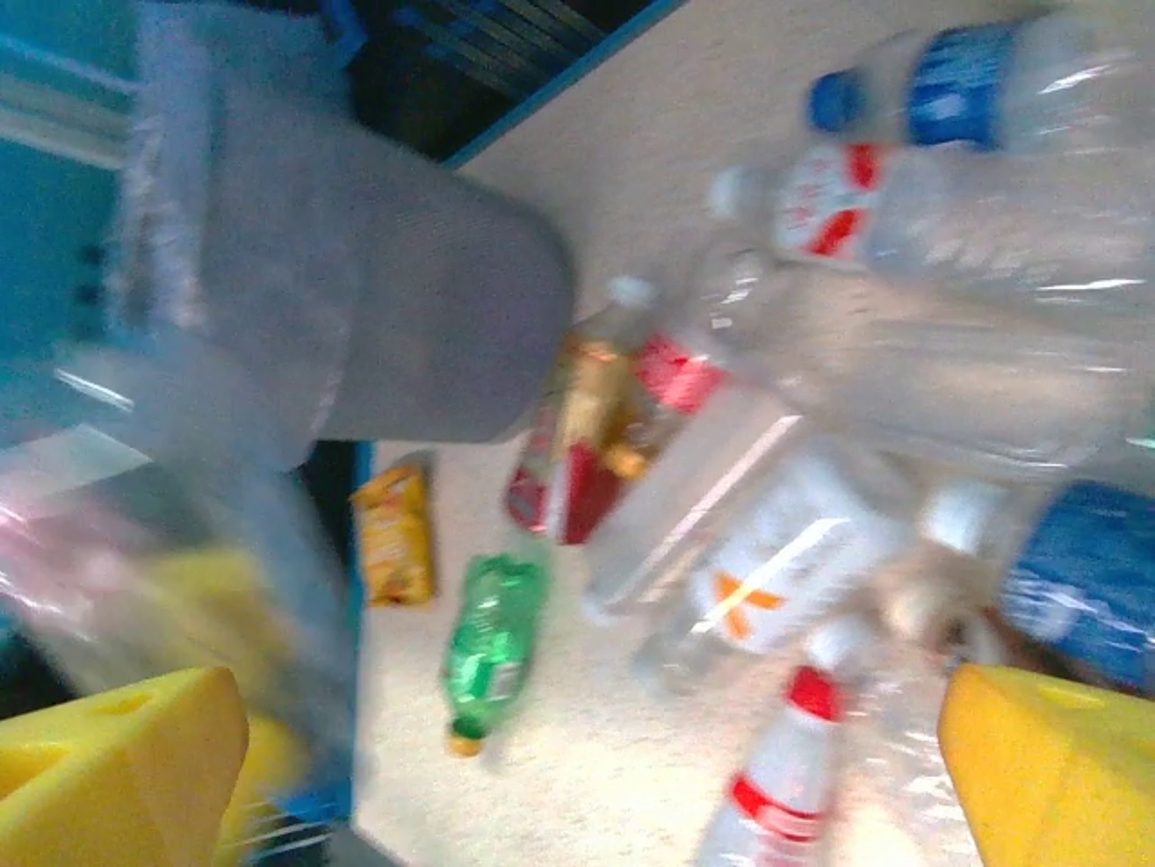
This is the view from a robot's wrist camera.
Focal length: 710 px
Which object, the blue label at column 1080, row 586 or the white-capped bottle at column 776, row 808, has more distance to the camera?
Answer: Looks like the white-capped bottle.
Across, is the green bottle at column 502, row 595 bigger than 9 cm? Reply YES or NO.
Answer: NO.
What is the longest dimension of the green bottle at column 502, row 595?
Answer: around 16.3 cm
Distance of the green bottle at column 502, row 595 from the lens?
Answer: Its depth is about 53.2 cm.
